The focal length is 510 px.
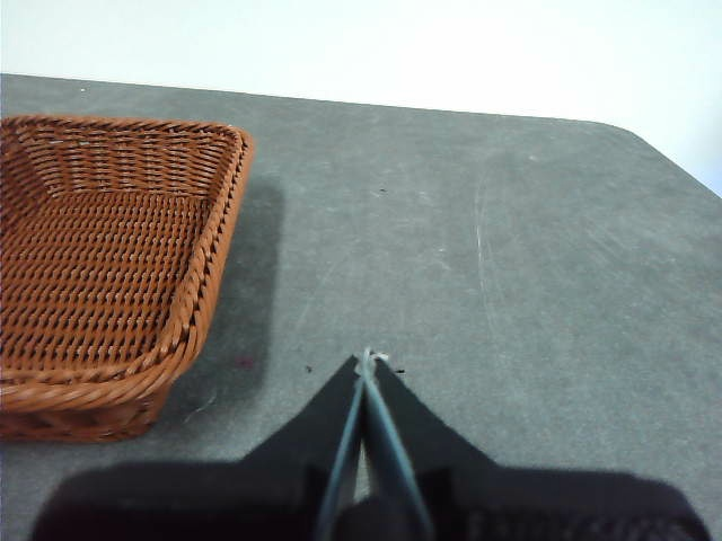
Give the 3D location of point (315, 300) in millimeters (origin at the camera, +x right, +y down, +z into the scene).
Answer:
(-36, 21, 339)

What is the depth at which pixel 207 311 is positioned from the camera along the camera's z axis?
0.23m

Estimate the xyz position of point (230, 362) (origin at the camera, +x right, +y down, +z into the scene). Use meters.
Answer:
(-0.077, 0.052, 0.283)

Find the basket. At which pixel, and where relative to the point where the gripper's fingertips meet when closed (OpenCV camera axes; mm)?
[103, 259], offset (-177, -32, 206)

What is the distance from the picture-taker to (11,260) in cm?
32.8

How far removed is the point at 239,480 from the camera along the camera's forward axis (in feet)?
0.18

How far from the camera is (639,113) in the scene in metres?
0.73

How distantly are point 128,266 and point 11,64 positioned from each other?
529 mm

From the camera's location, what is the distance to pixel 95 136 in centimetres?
39.0

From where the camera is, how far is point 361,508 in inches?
4.19

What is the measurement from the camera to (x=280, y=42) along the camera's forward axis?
0.67 metres

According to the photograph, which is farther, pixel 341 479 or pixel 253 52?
pixel 253 52

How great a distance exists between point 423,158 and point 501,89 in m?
0.22

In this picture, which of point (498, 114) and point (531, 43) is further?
point (498, 114)

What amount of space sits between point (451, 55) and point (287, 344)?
0.53 m

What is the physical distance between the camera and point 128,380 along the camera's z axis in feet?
0.63

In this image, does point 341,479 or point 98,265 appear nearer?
point 341,479

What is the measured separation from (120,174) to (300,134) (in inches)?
9.34
